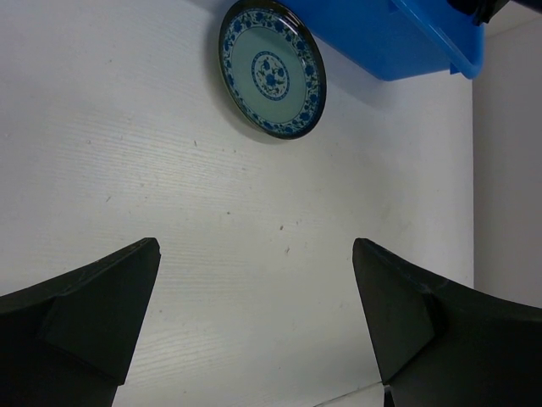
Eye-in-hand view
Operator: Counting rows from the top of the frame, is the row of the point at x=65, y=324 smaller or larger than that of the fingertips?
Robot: larger
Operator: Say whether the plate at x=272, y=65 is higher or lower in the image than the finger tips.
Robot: higher
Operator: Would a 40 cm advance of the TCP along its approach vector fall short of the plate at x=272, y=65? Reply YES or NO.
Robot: NO
